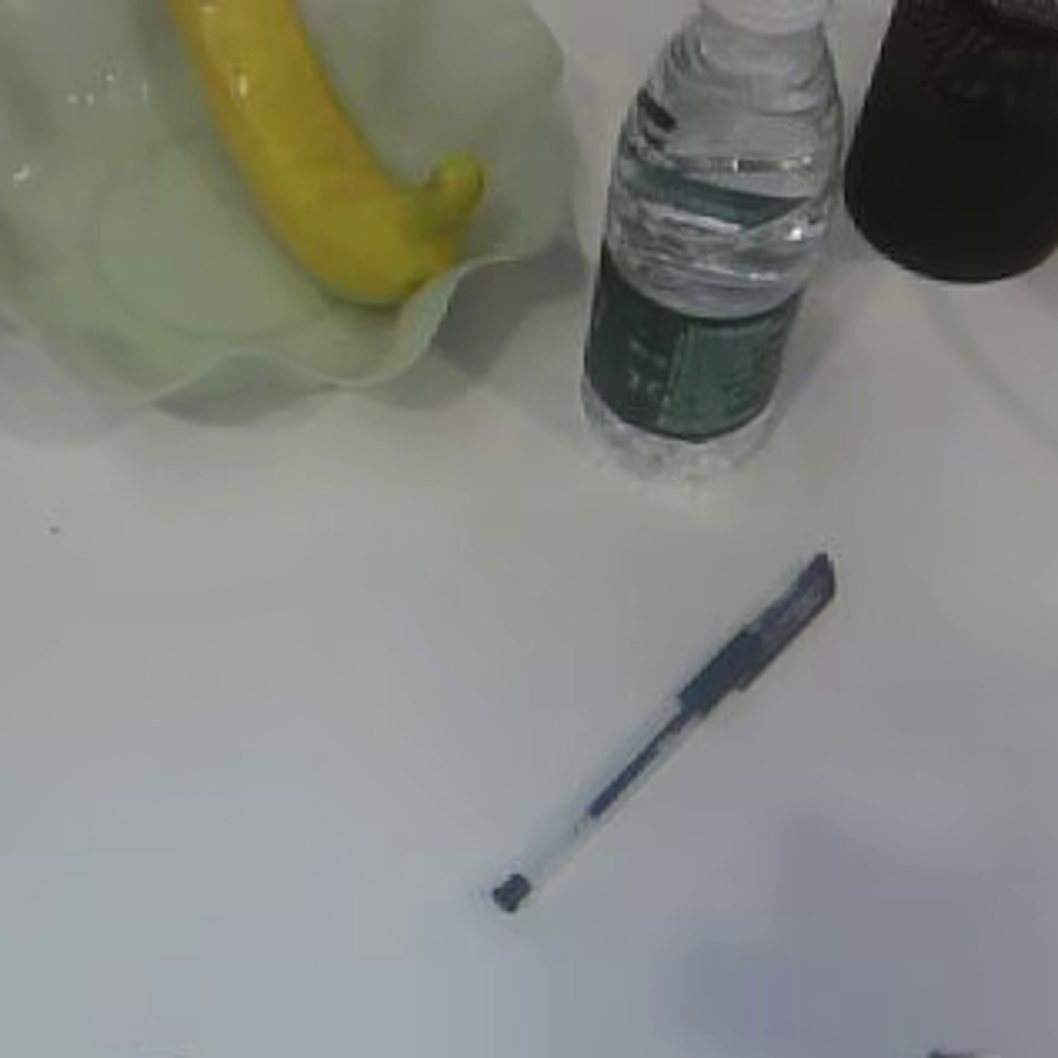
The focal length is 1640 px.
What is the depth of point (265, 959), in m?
0.44
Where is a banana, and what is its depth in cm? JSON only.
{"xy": [375, 235], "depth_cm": 49.0}
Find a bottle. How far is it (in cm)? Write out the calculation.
Pixel: (725, 185)
Endpoints: (608, 219), (823, 251)
Apparent size = √((823 - 608)² + (251 - 219)²) = 217 px
True size ≈ 5.8 cm
Depth = focal length × true size / apparent size = 1640 × 5.8 / 217 = 43.8 cm
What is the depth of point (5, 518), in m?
0.49
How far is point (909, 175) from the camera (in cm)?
53.4
